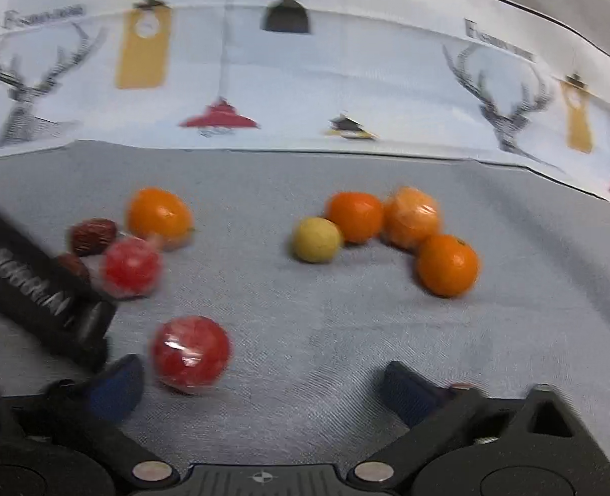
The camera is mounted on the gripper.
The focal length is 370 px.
Prompt: If you measured straight from pixel (498,326) to pixel (69,131) with a ruler, what would you get?
[A] 42.6 centimeters
[B] 81.7 centimeters
[C] 156.5 centimeters
Response: [A] 42.6 centimeters

Prompt: Is it pixel (364,152) or pixel (519,337) that's farther from the camera?
[A] pixel (364,152)
[B] pixel (519,337)
Response: [A] pixel (364,152)

Prompt: So how far away from us is pixel (433,61) in this picture?
[A] 42.0 centimeters
[B] 201.8 centimeters
[C] 19.2 centimeters
[D] 92.1 centimeters
Response: [A] 42.0 centimeters

